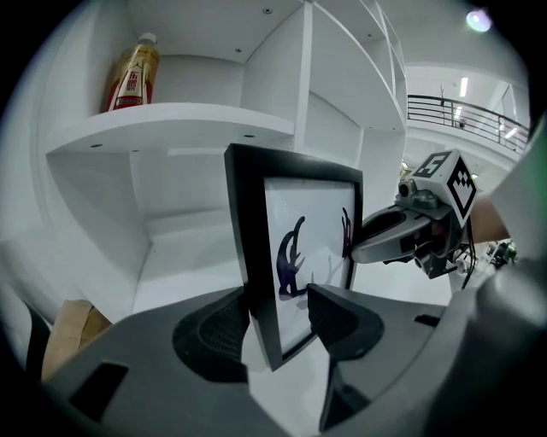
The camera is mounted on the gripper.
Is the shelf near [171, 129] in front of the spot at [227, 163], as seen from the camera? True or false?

False

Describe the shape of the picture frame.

The frame is a flat rectangle.

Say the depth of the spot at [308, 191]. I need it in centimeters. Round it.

9

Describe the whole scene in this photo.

A gripper holds a framed picture in front of a tall white shelving unit, and a second gripper with a patterned marker block on it reaches in from the right. A drink bottle stands on one of the upper shelves. In the background there is a bright interior with a railed upper level.

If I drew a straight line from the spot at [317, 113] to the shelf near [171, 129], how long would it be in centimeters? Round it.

52

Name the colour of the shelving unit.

White

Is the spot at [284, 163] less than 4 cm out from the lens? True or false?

False

